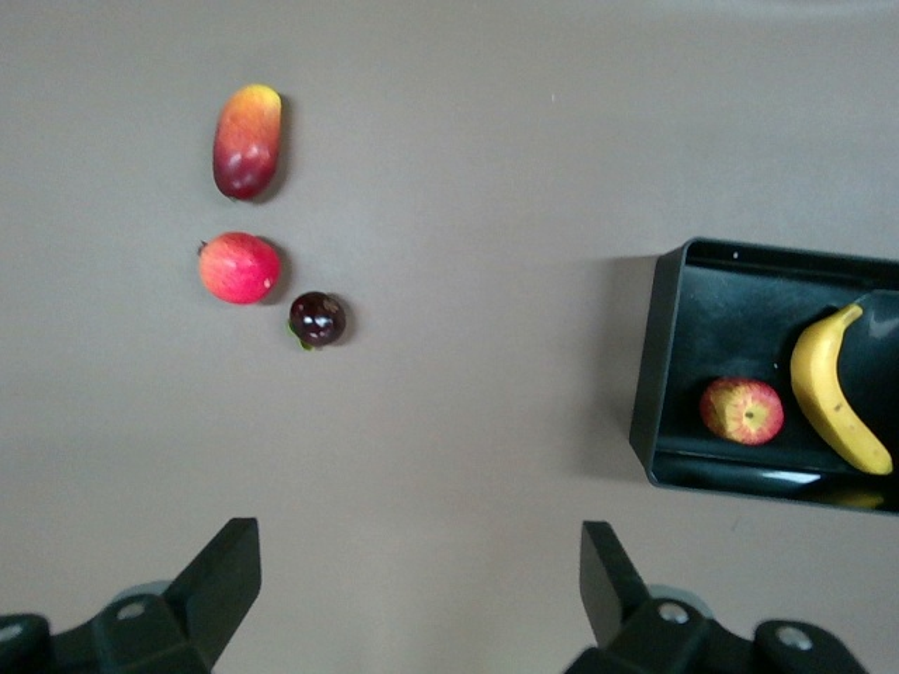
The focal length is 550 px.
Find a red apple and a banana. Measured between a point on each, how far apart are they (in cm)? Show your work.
Red apple: at (239, 266), depth ≈ 56.0 cm
Banana: at (822, 400), depth ≈ 56.3 cm
Offset in the image plane ≈ 62.2 cm
Depth offset = 56.3 − 56.0 = 0.3 cm
Straight-line distance = √(offset in the image plane² + depth offset²) = √(62.2² + 0.3²) = 62.2 cm
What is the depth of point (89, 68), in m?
0.60
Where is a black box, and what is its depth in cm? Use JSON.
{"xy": [732, 305], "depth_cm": 60.2}
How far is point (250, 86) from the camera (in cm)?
56.7
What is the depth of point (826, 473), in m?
0.62
